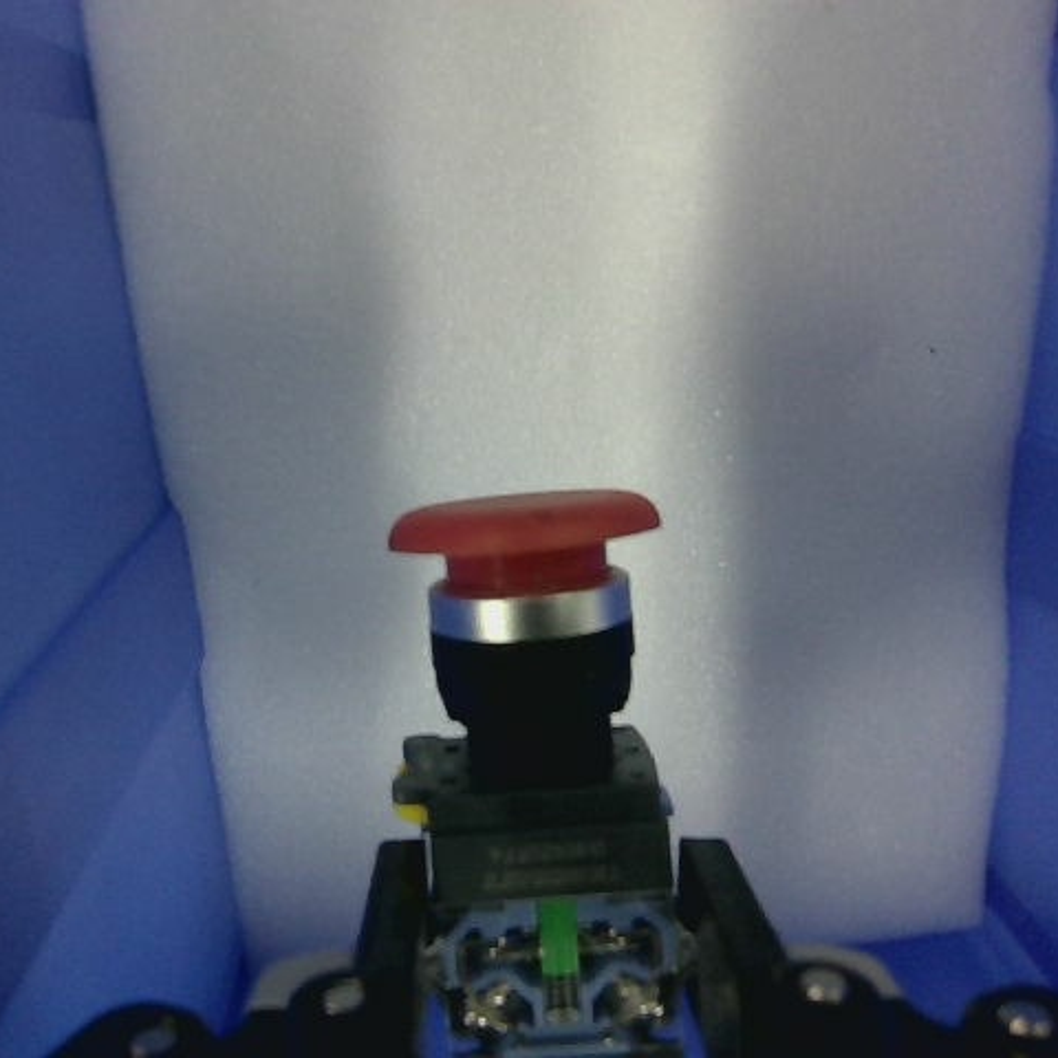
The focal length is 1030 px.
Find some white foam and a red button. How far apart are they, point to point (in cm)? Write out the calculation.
White foam: pixel (699, 254), depth: about 19.5 cm
Red button: pixel (532, 541), depth: about 14.4 cm
Gap across the image: about 6.4 cm
Depth gap = 19.5 - 14.4 = 5.1 cm
Distance = sqrt(gap across the image^2 + depth gap^2) = sqrt(6.4^2 + 5.1^2) = 8.2 cm
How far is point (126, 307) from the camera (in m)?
0.19
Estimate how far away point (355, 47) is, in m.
0.18
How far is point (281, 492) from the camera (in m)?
0.20
